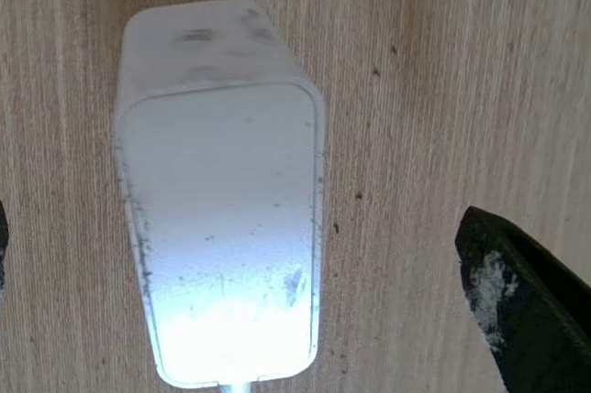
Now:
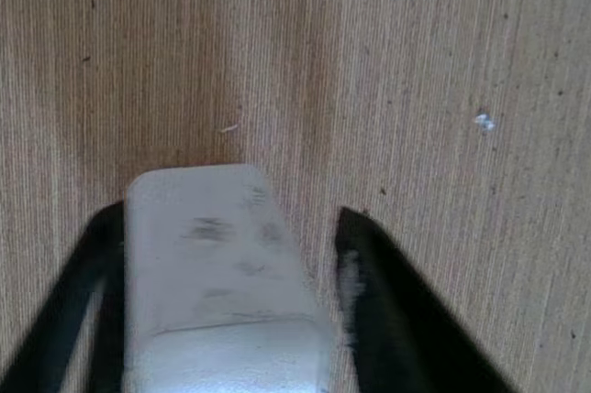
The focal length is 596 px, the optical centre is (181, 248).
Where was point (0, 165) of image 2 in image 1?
[5, 28]
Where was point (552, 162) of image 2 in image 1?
[573, 15]
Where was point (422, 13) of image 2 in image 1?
out of view
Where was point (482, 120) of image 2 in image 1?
out of view
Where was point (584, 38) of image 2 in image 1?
out of view
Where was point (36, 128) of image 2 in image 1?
out of view
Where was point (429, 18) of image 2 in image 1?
out of view
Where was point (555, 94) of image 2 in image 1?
out of view
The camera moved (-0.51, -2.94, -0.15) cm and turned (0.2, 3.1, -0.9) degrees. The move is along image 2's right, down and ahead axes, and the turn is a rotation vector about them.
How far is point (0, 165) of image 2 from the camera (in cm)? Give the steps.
In image 1: (5, 28)
Lens distortion: small
Without the rotation = (5, 28) rotated by (-0.2, -3.1, 0.9) degrees = (-27, 23)
Parallax in y = 23 - 165 = -142 px
Pixels from centre = 23 - 248 = -225 px
Depth = (focal length * move down - pixels from centre * move ahead) / parallax = (596 * (-2.94) - (-225) * (-0.15)) / (-142) = (-1752.24 - 33.75) / (-142) = -1785.99 / (-142) = 12.6 cm
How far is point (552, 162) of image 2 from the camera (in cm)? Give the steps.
In image 1: (573, 15)
Lens distortion: too large to triangulate
Estimated depth: about 13.3 cm
